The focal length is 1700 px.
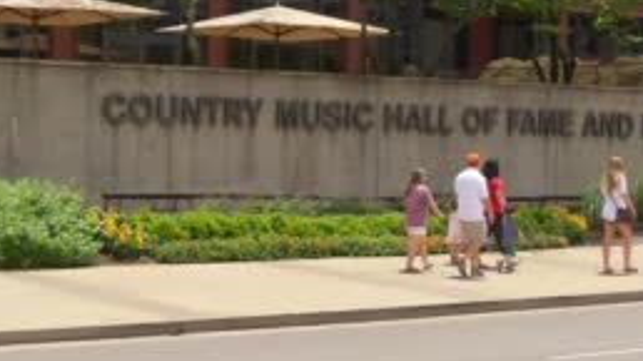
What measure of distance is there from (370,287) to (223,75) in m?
6.41

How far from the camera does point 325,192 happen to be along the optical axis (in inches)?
1100

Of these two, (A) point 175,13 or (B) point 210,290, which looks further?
(A) point 175,13

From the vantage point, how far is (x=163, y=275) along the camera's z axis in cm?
2222

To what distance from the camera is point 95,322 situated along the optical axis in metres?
17.6

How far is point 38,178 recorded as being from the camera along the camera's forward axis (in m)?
24.9

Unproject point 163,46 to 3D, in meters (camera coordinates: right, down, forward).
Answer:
(-3.68, -3.13, 39.51)

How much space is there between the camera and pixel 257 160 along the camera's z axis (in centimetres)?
2713

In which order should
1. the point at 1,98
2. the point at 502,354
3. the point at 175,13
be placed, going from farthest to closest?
1. the point at 175,13
2. the point at 1,98
3. the point at 502,354

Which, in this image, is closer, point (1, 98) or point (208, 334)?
point (208, 334)

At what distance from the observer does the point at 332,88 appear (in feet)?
91.8

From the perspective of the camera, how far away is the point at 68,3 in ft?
89.5

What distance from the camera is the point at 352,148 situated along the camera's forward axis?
28244mm

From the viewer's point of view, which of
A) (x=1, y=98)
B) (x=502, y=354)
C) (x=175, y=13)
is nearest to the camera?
(x=502, y=354)

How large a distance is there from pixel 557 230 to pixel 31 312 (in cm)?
1218

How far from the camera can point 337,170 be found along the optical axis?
1106 inches

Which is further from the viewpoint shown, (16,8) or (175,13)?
(175,13)

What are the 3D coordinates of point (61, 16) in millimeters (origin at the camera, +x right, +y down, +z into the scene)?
(-4382, -2768, 28571)

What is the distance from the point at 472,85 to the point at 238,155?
5.06 meters

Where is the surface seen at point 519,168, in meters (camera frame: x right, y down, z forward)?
(3.55, -0.22, 30.37)

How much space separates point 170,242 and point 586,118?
10.3 m

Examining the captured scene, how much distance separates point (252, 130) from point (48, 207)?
197 inches

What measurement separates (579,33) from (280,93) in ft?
61.6
